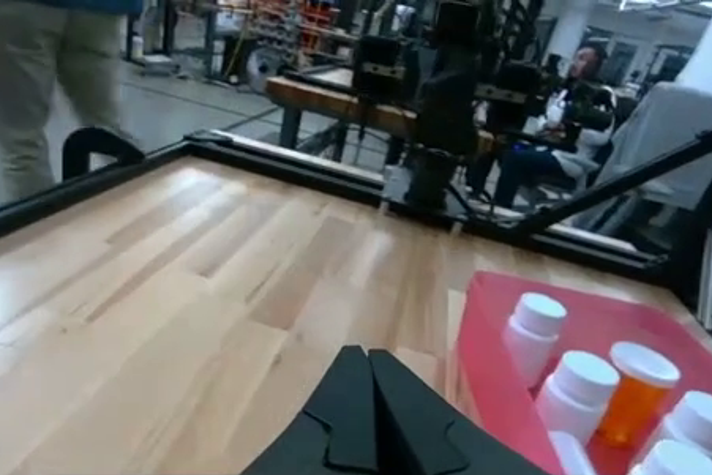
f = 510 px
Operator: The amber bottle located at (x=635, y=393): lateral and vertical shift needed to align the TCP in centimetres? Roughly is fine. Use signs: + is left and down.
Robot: [-21, 14]
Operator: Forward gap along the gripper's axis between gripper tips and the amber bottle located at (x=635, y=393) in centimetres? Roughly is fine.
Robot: 21
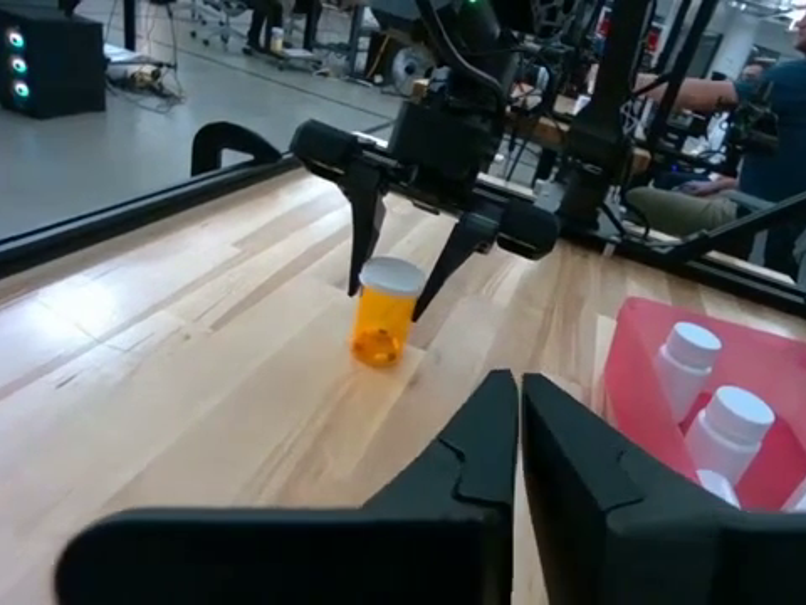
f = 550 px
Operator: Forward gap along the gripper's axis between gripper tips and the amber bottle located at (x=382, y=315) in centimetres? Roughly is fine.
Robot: 25
